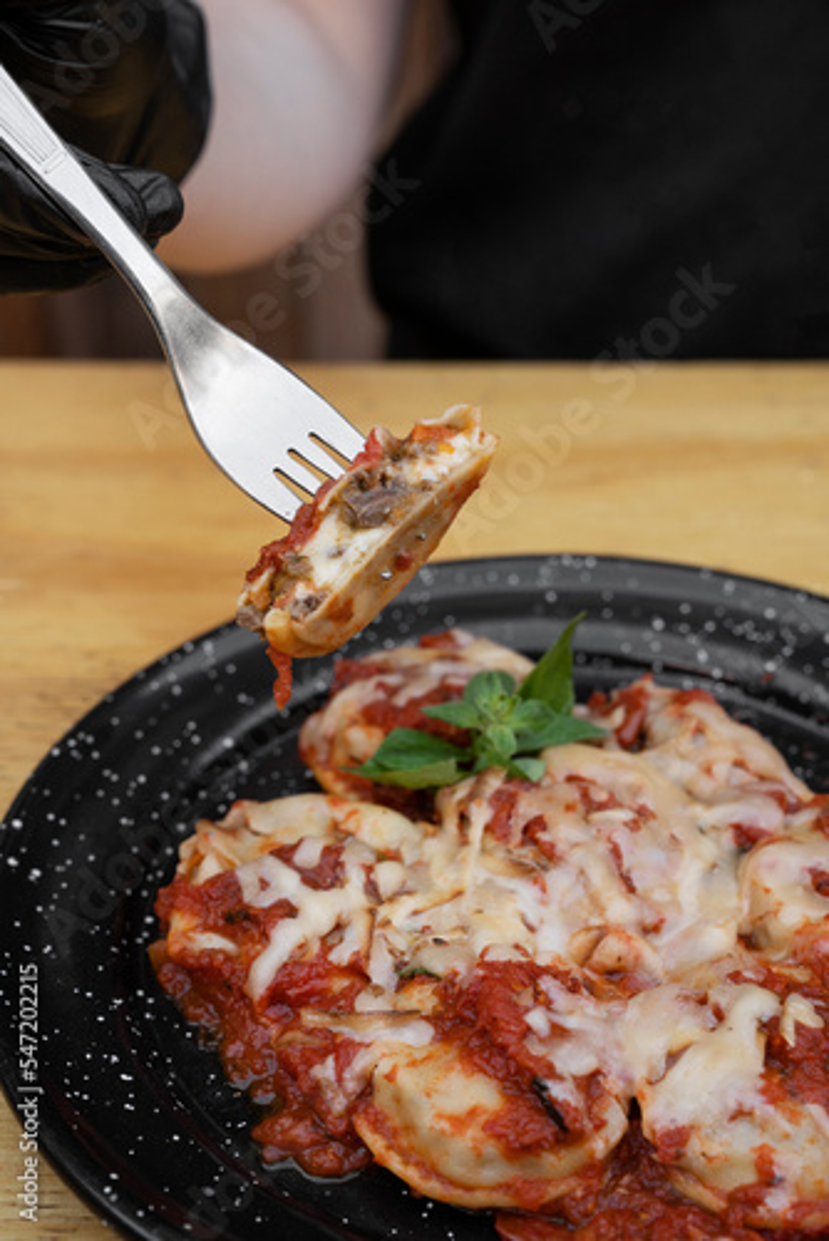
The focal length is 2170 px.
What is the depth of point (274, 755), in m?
0.522
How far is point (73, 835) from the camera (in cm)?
48.1
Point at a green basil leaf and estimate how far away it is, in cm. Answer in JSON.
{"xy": [554, 673], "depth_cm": 49.3}
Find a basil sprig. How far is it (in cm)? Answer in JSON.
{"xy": [490, 728], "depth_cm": 47.6}
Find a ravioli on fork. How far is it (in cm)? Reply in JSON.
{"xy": [363, 537], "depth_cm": 43.5}
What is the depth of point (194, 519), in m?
0.631
